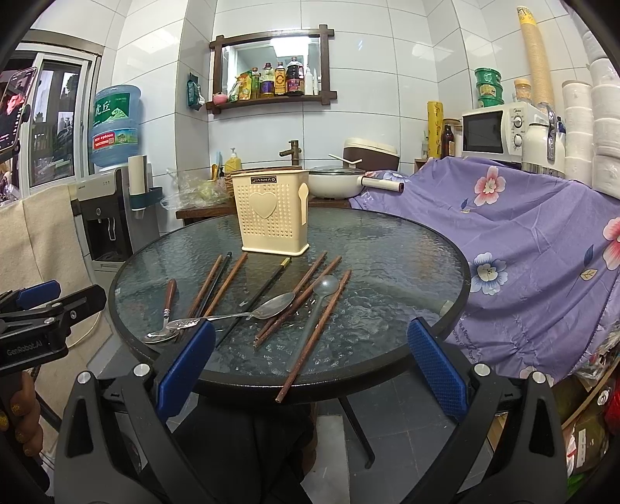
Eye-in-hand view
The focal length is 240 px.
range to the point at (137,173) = 76 centimeters
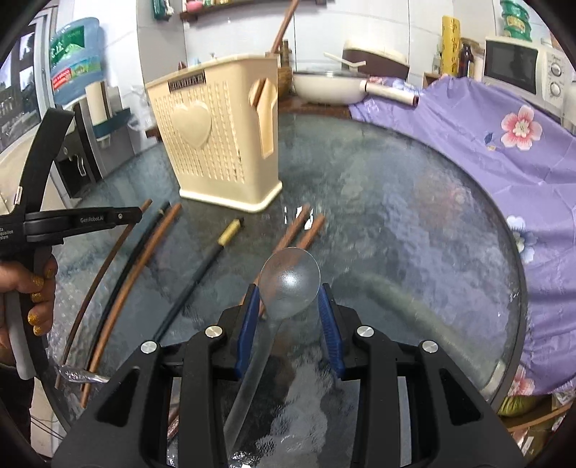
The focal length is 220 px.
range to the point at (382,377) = 5 centimeters
